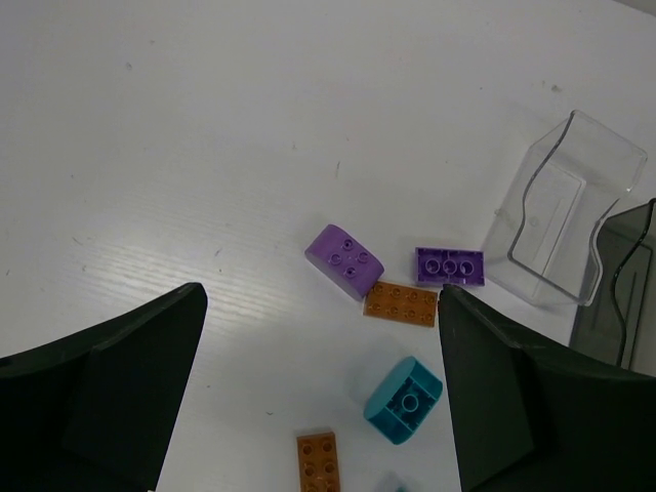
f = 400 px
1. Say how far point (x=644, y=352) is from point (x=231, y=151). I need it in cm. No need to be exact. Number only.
38
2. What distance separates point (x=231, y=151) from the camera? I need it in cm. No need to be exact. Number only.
37
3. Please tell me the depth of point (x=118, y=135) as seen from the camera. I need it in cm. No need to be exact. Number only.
35
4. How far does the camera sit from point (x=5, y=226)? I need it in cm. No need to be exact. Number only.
33
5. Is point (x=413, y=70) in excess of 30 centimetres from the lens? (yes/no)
Yes
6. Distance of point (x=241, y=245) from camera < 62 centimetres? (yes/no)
Yes
